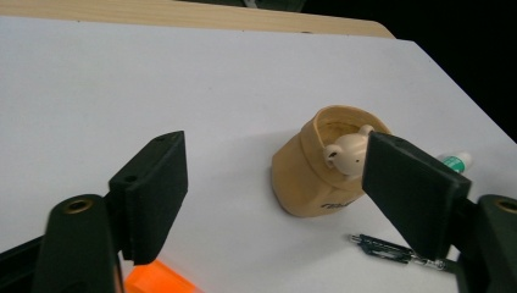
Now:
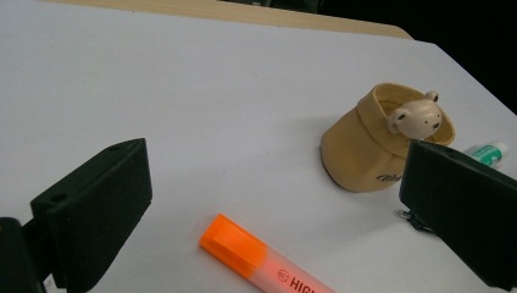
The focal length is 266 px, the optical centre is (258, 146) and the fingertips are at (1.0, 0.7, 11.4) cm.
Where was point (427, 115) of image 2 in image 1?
[359, 152]
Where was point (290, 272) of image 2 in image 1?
out of view
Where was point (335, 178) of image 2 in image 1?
[283, 204]
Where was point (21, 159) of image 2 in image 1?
out of view
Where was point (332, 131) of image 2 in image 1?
[279, 154]
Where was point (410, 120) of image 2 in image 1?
[342, 157]
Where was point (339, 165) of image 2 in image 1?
[286, 191]
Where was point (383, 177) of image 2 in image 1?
[328, 205]
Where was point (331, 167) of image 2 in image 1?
[279, 192]
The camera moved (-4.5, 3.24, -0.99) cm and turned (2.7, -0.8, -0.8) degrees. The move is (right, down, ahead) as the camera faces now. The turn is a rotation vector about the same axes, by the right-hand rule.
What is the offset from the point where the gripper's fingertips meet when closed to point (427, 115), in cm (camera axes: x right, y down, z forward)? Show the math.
In image 1: (359, 152)
Lens distortion: small
Without the rotation = (359, 152) rotated by (-2.7, 0.8, 0.8) degrees = (363, 166)
Parallax in x = 363 - 427 = -64 px
Pixels from centre = 363 - 258 = 105 px
Depth = (focal length * move right - pixels from centre * move ahead) / parallax = (266 * (-4.5) - 105 * (-0.99)) / (-64) = (-1197 - (-103.95)) / (-64) = -1093.05 / (-64) = 17.1 cm
Right of the camera ≈ 11.0 cm
Down from the camera ≈ -2.0 cm
From the fingertips = (right, down, depth) - fingertips = (11.0, -2.0, 17.1) - (1.0, 0.7, 11.4) = (10.0, -2.7, 5.7) cm
Is that point where the fingertips would close? no
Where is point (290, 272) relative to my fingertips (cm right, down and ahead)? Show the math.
In image 1: out of view, so can't triangulate
Depth by eye ≈ 16.8 cm
Right of the camera = (x - centre x) * depth / focal length = (290 - 258) * 16.8 / 266 = 2.0 cm
Down from the camera = (y - centre y) * depth / focal length = (272 - 146) * 16.8 / 266 = 8.0 cm
From the fingertips = (right, down, depth) - fingertips = (2.0, 8.0, 16.8) - (1.0, 0.7, 11.4) = (1.0, 7.3, 5.4) cm
Is that point where the fingertips would close? no
